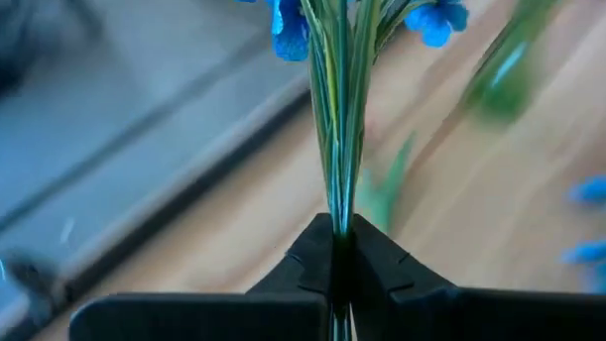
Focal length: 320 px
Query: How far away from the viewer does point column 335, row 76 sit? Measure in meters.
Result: 0.097 m
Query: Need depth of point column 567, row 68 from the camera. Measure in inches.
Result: 14.0 in
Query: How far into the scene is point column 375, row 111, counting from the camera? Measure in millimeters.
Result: 367 mm
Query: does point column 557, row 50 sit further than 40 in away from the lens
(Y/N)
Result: N
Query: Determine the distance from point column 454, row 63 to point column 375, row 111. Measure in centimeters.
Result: 12.5 cm
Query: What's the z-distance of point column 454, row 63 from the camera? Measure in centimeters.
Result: 39.2 cm
